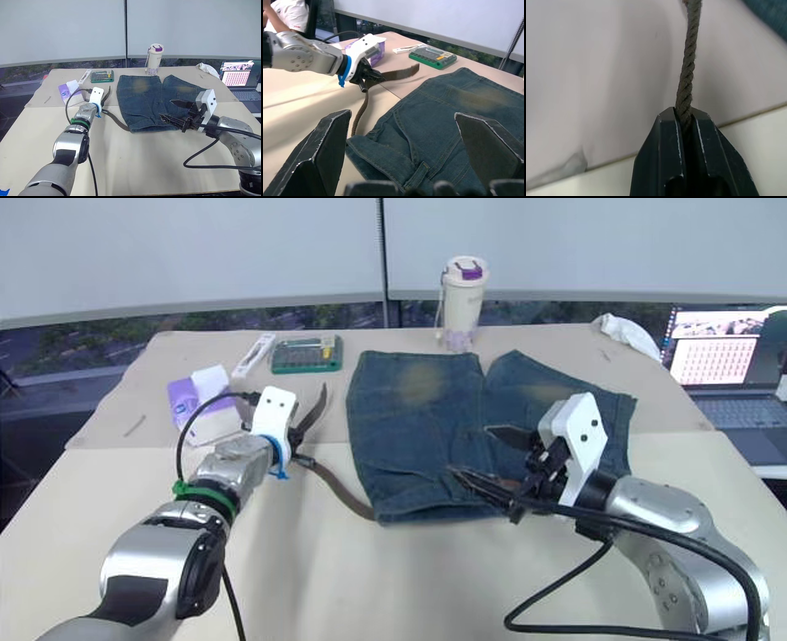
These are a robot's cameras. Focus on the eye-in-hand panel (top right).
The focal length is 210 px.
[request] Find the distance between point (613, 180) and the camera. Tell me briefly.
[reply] From the lens, point (613, 180) is about 11.0 centimeters away.
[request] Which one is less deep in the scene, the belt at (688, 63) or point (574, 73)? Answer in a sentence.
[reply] Of the two, the belt at (688, 63) and point (574, 73), the one nearest the camera is the belt at (688, 63).
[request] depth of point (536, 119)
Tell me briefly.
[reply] Along the camera's viewing axis, point (536, 119) is 13.8 centimeters out.
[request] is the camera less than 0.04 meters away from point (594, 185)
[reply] No.
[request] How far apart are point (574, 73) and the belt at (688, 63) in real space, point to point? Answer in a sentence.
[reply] distance from point (574, 73) to the belt at (688, 63) is roughly 8.9 centimeters
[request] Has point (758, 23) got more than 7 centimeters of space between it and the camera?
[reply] Yes.
